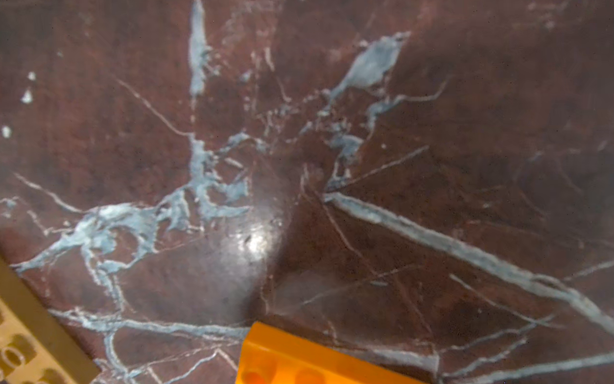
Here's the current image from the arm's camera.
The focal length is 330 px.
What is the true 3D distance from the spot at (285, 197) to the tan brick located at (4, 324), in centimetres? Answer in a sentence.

The distance of the spot at (285, 197) from the tan brick located at (4, 324) is about 11.9 centimetres.

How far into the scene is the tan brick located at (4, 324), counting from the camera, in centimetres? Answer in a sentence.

The distance from the camera to the tan brick located at (4, 324) is 12.9 centimetres.

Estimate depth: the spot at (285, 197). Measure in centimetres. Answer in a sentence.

Measured from the camera, the spot at (285, 197) is 9.5 centimetres away.

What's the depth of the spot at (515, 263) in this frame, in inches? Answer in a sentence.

The z-distance from the camera to the spot at (515, 263) is 3.2 inches.

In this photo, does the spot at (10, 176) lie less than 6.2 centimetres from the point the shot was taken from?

No

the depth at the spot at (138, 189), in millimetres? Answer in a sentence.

Measured from the camera, the spot at (138, 189) is 108 millimetres away.

